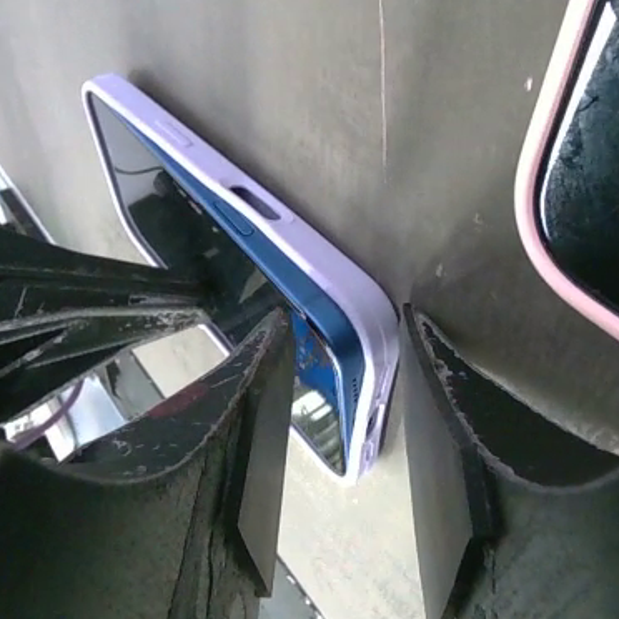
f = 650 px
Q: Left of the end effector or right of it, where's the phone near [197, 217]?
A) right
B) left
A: B)
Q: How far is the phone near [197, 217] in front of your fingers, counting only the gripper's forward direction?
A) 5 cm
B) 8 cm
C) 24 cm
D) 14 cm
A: A)
